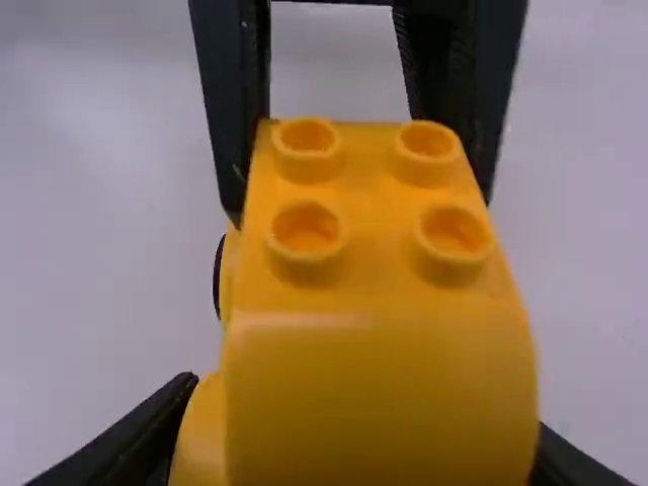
So how far away from us is the orange-yellow block in this picture? A rough figure will do. Answer: Approximately 4 cm
From the wrist camera's point of view, how high or low is the orange-yellow block relative to the gripper's aim? A rough figure will do. Answer: 4 cm up
